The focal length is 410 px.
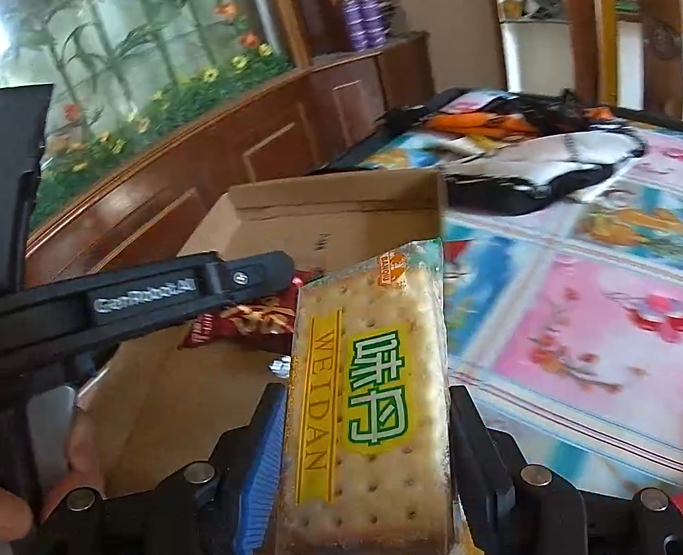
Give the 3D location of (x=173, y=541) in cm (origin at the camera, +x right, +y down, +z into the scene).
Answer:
(-2.9, 4.4, 5.5)

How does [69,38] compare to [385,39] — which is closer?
[69,38]

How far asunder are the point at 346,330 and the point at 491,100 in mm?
480

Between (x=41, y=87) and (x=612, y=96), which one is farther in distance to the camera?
(x=612, y=96)

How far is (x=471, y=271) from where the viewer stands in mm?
291

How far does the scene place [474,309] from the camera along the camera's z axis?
26.2 centimetres

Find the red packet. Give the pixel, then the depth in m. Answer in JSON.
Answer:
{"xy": [249, 324], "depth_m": 0.258}

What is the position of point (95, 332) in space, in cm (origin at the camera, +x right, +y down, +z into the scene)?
(-6.9, 1.5, 10.0)

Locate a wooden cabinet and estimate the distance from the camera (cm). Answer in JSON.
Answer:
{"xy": [236, 140], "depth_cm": 113.3}

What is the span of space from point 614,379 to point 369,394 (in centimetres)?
17.1

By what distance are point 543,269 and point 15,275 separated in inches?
11.89

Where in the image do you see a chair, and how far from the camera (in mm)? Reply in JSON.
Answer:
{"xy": [659, 25], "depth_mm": 632}

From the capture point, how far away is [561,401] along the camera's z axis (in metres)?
0.193

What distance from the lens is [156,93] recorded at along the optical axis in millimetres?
976

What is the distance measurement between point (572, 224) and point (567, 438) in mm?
194

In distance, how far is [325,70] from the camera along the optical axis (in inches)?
50.72

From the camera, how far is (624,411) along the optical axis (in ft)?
0.570

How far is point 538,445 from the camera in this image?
0.178 m

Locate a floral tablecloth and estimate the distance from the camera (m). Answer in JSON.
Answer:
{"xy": [639, 294], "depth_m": 0.227}

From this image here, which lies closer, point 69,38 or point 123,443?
point 123,443

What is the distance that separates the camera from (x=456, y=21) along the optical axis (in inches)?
54.67
